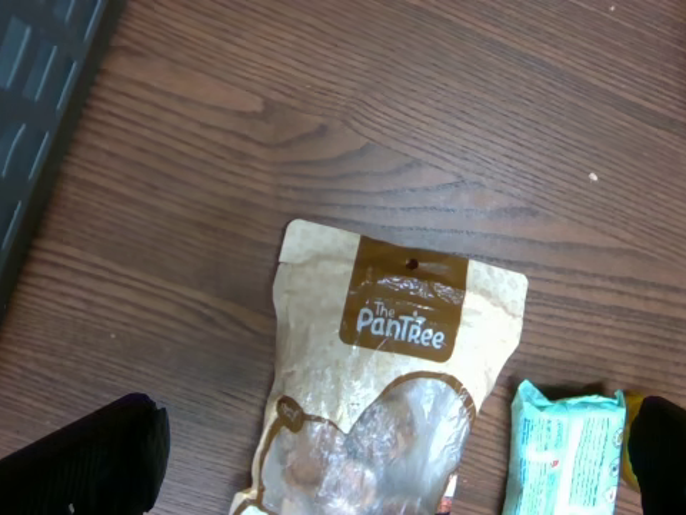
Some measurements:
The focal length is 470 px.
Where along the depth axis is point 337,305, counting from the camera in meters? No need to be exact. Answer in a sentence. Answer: Point 337,305 sits about 0.27 m away.
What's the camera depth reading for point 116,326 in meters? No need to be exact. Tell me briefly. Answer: Maybe 0.29 m.
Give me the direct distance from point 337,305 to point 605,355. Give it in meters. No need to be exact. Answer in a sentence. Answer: It comes to 0.19 m.
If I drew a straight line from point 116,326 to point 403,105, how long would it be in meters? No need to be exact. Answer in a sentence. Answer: The distance is about 0.22 m.
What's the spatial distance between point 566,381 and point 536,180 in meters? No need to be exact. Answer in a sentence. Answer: That's roughly 0.14 m.
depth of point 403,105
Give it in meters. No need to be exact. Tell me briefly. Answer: Roughly 0.29 m.
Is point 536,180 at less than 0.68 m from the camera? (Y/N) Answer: Y.
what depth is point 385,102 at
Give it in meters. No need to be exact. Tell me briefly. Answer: 0.29 m from the camera.
